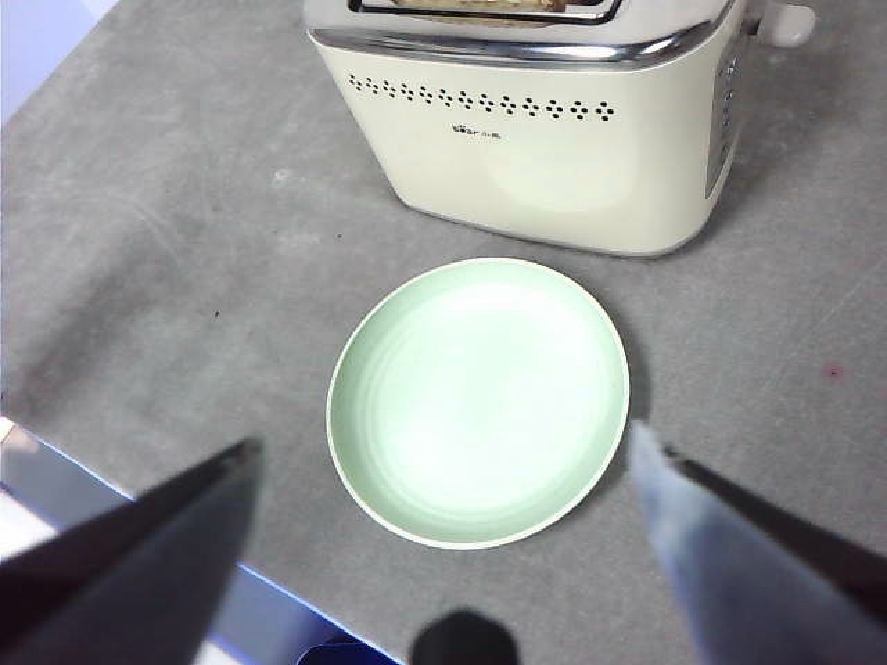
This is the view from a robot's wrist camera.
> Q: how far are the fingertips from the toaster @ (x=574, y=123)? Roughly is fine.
Approximately 25 centimetres
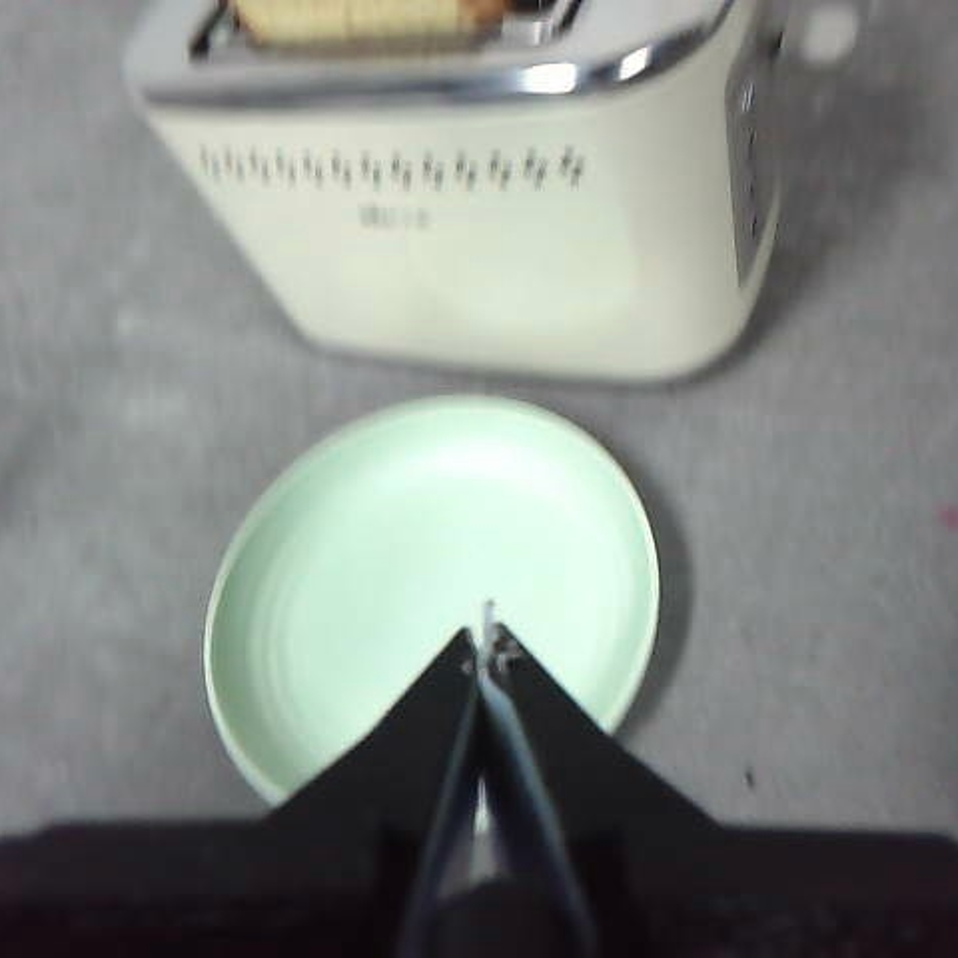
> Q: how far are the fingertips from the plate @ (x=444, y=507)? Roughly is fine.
Approximately 29 centimetres
